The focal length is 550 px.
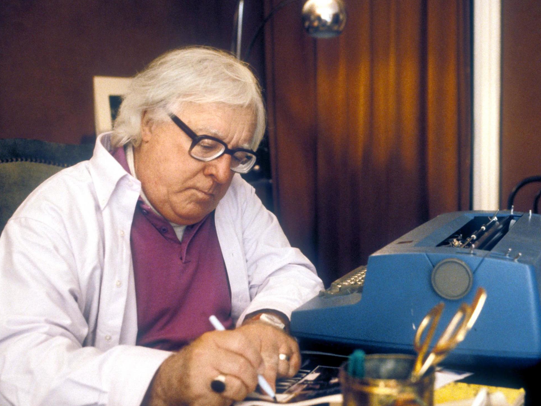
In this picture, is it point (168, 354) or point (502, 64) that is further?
point (502, 64)

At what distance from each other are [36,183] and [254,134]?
533 mm

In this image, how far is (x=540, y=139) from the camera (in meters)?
2.85

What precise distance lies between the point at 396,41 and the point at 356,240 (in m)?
1.12

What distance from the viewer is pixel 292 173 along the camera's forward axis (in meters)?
3.29

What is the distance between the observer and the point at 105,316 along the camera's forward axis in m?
1.13

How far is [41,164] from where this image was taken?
4.42 feet

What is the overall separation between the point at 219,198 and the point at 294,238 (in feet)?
6.71

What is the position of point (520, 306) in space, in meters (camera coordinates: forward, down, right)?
(0.78, 0.15, 0.36)

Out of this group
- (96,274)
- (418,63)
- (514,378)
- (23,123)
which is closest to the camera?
(514,378)

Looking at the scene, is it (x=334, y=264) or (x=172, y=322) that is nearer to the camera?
(x=172, y=322)

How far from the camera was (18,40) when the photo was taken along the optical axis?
2.04 m

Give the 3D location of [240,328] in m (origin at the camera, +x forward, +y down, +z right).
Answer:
(0.87, 0.20, -0.05)

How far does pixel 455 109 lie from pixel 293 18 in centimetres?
107

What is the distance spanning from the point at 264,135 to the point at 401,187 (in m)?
0.89

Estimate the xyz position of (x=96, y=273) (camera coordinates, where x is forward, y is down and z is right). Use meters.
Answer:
(1.11, 0.14, -0.35)

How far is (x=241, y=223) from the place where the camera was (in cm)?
151

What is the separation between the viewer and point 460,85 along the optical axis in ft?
9.16

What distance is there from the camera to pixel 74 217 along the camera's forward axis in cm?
110

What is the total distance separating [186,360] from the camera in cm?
77

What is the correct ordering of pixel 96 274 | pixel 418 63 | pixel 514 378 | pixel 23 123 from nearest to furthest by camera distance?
pixel 514 378, pixel 96 274, pixel 23 123, pixel 418 63

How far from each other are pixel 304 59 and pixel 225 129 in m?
2.10

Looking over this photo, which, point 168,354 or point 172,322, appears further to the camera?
point 172,322
